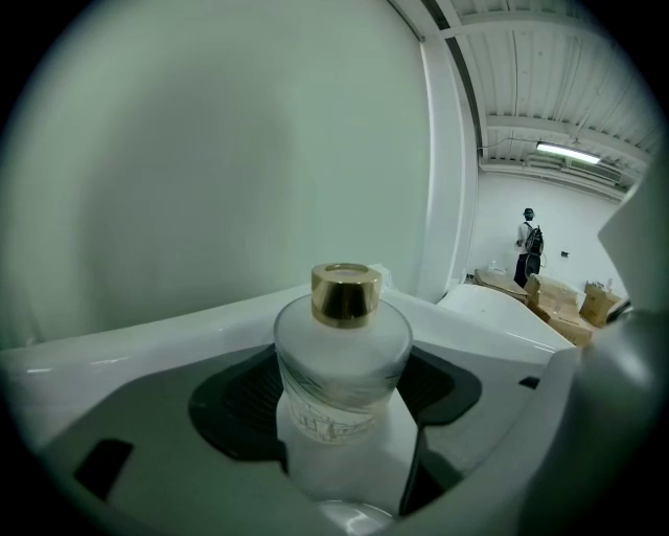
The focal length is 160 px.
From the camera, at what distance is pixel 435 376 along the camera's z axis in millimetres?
62

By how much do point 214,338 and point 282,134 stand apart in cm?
31.3

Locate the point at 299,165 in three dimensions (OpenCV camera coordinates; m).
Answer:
(-0.068, -0.190, 0.260)

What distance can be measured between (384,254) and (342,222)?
9.84 inches

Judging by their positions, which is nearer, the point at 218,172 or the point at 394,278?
the point at 218,172

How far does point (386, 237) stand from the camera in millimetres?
537

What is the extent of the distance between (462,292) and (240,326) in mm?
1175

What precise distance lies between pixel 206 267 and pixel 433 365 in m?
0.280

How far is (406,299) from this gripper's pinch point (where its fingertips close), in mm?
137

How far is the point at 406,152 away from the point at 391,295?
2.076 ft

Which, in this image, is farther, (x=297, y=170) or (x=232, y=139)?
(x=297, y=170)

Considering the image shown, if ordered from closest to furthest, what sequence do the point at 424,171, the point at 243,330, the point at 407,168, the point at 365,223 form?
the point at 243,330, the point at 365,223, the point at 407,168, the point at 424,171

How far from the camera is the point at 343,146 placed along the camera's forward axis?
1.033 ft

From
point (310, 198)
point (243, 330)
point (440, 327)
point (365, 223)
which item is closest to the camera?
point (243, 330)

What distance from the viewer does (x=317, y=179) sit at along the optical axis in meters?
0.294

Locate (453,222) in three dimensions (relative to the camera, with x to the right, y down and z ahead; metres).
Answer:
(0.689, -0.266, 0.786)

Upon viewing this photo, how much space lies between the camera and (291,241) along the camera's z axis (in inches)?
11.42

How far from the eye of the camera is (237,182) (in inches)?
7.85

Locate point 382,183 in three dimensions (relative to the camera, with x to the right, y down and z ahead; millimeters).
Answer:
(145, -265, 452)

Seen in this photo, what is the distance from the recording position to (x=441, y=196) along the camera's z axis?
31.16 inches

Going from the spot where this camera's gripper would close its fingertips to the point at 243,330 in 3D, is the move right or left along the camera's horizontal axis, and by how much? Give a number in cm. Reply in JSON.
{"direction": "left", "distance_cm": 8.8}

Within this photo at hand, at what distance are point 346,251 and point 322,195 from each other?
0.509 feet

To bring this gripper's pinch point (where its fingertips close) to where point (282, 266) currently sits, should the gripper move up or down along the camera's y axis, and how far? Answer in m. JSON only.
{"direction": "up", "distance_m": 0.056}

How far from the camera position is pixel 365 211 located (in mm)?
424

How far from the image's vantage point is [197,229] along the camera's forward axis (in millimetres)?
177

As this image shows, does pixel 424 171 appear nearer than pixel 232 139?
No

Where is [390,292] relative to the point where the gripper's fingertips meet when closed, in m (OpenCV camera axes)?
(0.072, -0.017, 0.112)
